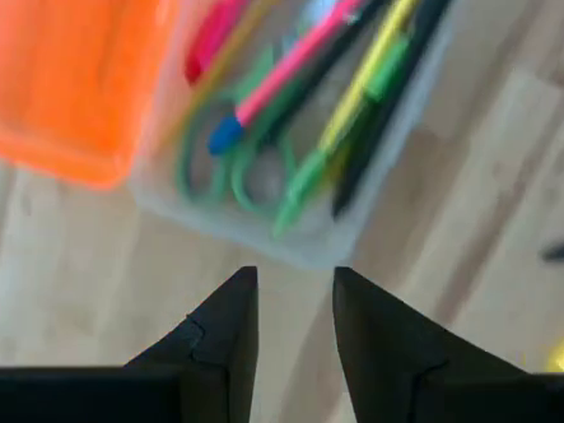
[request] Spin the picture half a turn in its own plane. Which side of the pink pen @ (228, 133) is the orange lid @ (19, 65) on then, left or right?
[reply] right
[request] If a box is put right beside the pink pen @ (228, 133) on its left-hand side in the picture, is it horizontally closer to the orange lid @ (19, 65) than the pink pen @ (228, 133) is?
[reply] yes
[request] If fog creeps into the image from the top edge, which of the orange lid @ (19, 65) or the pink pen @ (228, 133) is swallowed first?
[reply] the orange lid
